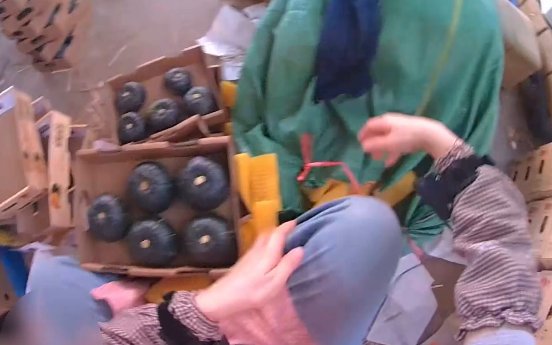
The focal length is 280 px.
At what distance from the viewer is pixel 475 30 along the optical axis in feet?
1.345

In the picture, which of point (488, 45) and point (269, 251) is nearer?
point (269, 251)

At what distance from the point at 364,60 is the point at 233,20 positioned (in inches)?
19.80

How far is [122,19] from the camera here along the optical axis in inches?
35.12

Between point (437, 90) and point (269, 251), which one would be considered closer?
point (269, 251)

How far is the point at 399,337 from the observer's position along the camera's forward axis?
0.728m

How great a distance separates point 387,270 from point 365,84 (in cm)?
41.3

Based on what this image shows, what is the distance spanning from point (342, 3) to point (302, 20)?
0.098 metres

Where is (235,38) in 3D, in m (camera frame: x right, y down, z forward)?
(-0.136, -0.436, 0.834)

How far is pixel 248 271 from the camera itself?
302mm

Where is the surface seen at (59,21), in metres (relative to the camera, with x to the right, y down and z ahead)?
(-0.825, -0.523, 0.694)

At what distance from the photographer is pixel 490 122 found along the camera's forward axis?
490 millimetres

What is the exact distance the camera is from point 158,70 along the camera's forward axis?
0.689 meters

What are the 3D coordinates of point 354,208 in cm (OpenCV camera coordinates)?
(11.3, 5.5, 39.2)

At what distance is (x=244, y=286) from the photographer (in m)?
0.287

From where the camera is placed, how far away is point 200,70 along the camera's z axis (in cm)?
70.3

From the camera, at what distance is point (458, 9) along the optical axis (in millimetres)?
406

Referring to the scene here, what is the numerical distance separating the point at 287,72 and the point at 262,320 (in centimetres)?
50.4

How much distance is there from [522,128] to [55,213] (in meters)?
1.690

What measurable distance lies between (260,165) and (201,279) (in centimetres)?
28.2
